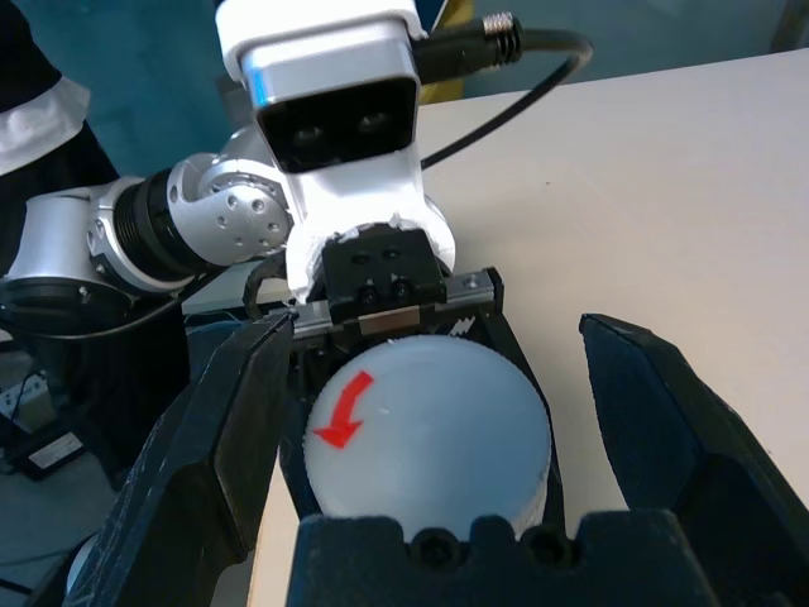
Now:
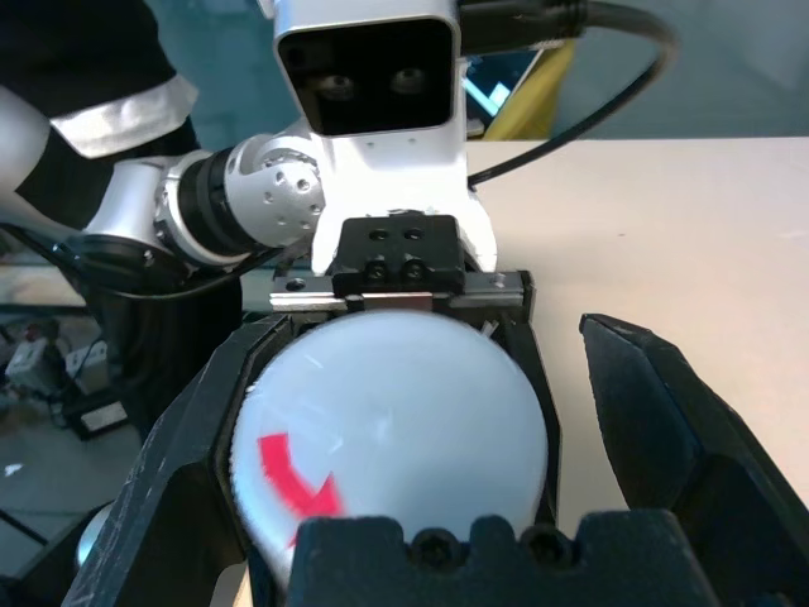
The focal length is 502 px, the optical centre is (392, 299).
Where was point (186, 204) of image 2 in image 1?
[125, 234]
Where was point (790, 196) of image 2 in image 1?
[695, 128]
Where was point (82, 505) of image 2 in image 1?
[51, 545]
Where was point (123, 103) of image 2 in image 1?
[8, 116]
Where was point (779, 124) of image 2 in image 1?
[671, 53]
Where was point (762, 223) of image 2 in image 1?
[676, 157]
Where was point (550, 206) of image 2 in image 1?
[481, 168]
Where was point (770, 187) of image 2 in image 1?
[677, 121]
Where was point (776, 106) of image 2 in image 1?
[666, 36]
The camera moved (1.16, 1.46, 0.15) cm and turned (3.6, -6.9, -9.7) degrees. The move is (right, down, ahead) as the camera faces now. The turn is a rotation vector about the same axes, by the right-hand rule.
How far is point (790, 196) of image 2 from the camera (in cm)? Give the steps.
Same point in image 1: (695, 128)
Lens distortion: too large to triangulate
Depth by eye ≈ 49.9 cm
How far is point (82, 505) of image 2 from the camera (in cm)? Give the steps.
Same point in image 1: (51, 545)
Lens distortion: small
Without the rotation = (51, 545) rotated by (-3.6, 6.9, 9.7) degrees = (89, 511)
Disparity in x = 89 - 82 = 7 px, too small to triangulate
Depth by eye ≈ 115.8 cm
